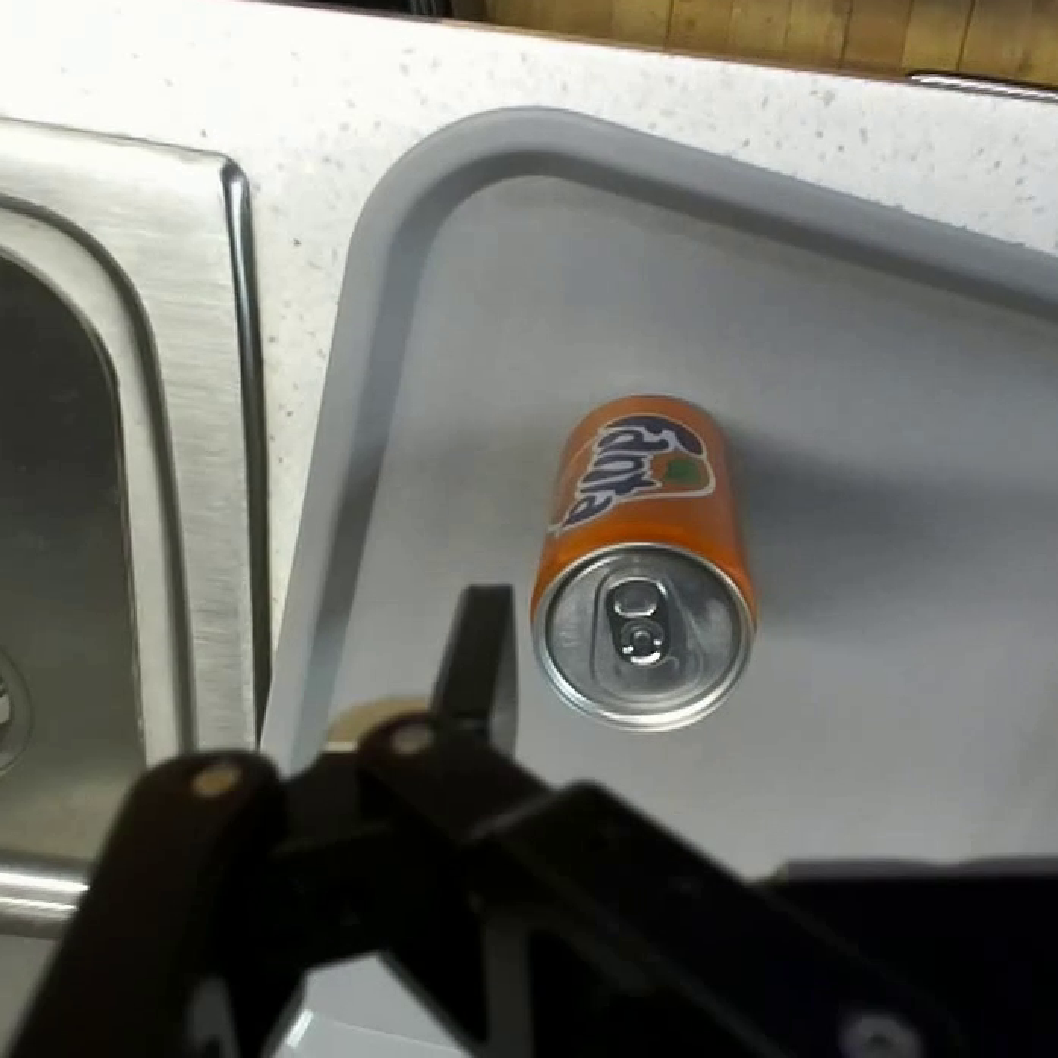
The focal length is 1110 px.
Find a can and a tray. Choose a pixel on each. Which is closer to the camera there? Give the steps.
Can: at (645, 600), depth ≈ 26.1 cm
Tray: at (1023, 425), depth ≈ 34.8 cm
Depths: 26.1 < 34.8
Closer: can
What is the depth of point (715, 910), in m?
0.084
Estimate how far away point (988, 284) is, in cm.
32.1
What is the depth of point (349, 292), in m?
0.318
